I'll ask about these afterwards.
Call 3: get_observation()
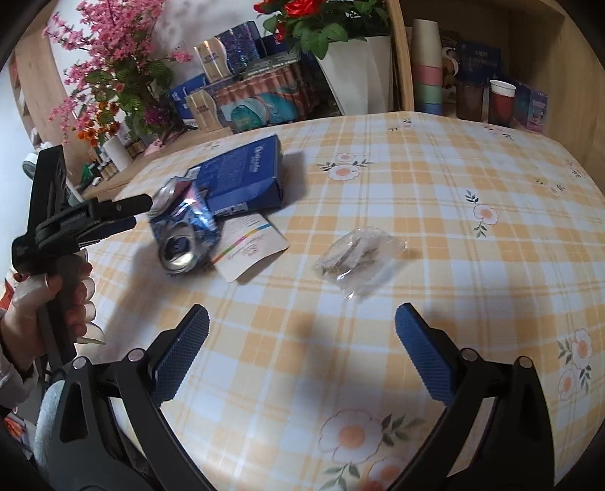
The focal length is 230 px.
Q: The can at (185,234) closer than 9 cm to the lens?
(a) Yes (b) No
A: (b)
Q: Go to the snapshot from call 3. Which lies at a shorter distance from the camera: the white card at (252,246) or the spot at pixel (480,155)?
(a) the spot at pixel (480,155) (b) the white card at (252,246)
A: (b)
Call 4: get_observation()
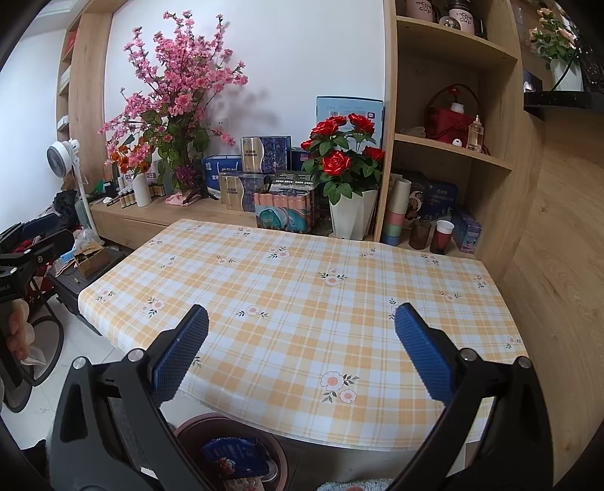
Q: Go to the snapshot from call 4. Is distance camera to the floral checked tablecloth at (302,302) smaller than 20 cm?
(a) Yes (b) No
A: (b)
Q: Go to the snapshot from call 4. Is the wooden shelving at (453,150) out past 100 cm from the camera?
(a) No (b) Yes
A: (a)
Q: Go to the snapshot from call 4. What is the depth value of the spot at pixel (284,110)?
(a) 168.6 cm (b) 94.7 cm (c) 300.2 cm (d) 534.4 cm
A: (b)
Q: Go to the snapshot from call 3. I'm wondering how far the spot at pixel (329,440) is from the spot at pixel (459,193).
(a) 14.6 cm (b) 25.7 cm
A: (b)
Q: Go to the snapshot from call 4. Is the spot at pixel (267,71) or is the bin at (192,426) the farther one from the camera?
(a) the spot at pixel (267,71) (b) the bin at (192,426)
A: (a)
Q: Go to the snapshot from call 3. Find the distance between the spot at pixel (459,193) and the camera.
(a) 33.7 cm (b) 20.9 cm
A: (b)
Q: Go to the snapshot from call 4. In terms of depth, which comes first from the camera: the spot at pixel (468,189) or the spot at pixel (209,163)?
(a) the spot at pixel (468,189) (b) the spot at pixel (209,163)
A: (a)
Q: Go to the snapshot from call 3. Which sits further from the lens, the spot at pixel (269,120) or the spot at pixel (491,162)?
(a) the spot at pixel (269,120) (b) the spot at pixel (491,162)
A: (a)
